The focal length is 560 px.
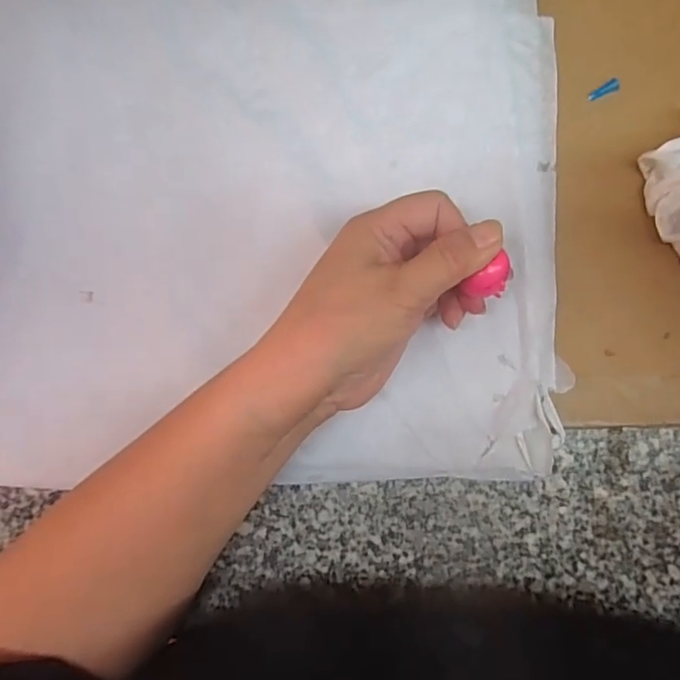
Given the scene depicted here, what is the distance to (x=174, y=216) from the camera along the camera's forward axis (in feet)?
1.033

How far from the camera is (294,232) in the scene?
30.5 centimetres

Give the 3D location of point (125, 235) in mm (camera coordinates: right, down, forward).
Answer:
(-118, -59, 316)

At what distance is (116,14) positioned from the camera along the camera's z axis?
0.316m

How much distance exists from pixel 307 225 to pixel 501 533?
198 millimetres

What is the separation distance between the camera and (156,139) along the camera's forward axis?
0.317 m

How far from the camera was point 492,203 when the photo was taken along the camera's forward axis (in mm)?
294

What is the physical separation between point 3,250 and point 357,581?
0.869 feet

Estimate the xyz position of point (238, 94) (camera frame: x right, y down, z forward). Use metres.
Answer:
(-0.057, -0.141, 0.313)

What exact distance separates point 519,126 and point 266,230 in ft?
0.498

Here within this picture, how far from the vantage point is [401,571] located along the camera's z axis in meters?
0.307

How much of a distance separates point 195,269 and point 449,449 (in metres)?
0.168

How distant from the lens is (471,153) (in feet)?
0.971

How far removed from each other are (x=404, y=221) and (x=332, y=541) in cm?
17.6

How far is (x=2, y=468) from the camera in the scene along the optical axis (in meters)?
0.325

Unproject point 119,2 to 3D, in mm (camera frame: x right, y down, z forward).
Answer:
(-126, -195, 316)

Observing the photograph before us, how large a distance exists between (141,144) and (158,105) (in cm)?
2.4

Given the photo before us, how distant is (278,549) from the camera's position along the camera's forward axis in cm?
31.2
